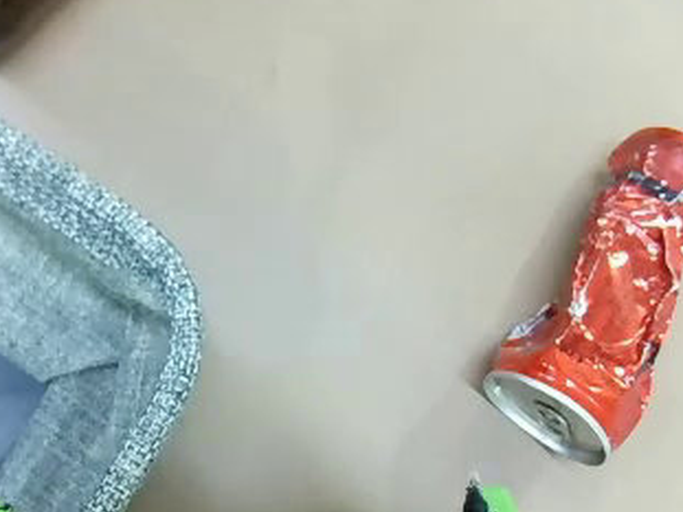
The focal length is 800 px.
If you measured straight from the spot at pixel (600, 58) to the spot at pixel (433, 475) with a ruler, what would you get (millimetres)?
roughly 190 millimetres

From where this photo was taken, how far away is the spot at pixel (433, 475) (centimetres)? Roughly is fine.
roughly 27 centimetres

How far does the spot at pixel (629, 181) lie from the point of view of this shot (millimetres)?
roughly 287 millimetres

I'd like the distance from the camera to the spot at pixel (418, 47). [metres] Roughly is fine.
roughly 0.31 metres

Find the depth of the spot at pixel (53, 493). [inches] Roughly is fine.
roughly 8 inches

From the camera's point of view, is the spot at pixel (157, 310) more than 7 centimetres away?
yep

